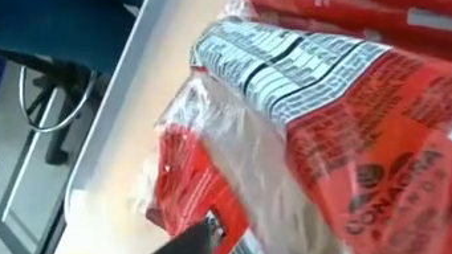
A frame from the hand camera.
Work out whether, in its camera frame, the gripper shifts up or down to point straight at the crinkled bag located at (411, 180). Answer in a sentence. Going by the hand-eye camera, the hand must shift toward the crinkled bag located at (411, 180) up.
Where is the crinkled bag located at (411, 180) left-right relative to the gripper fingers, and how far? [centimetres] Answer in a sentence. The side-to-side move that centers the gripper on the crinkled bag located at (411, 180) is 2.4 cm to the right.
